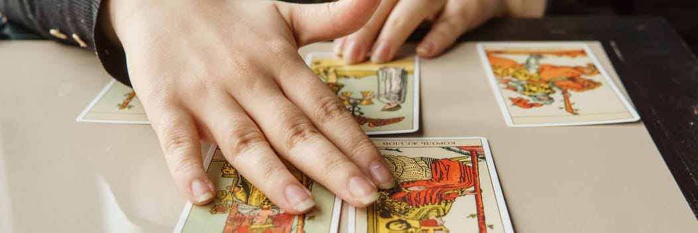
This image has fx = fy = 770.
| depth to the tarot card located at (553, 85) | 43 centimetres |
